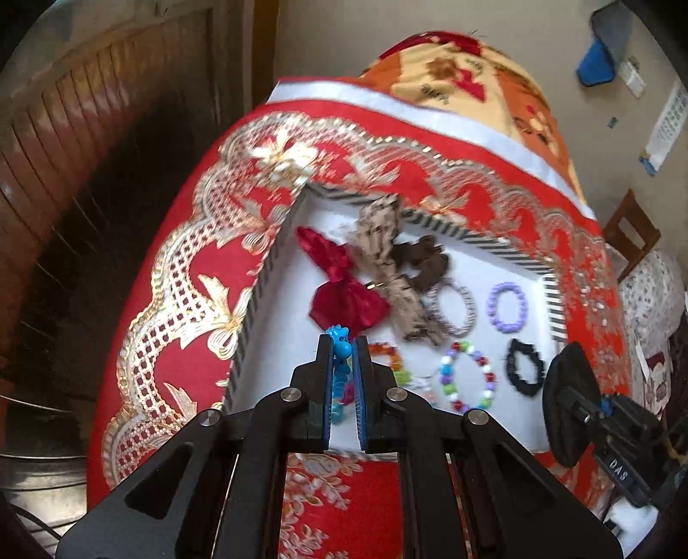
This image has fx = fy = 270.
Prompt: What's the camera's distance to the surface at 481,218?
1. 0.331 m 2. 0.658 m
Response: 1. 0.331 m

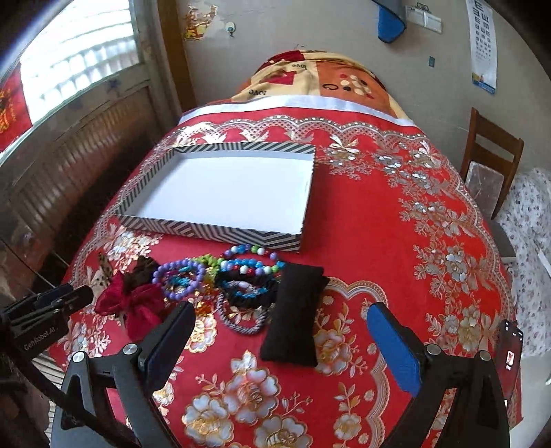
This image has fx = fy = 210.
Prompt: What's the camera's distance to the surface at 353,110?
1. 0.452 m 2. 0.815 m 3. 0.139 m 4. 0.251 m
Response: 1. 0.452 m

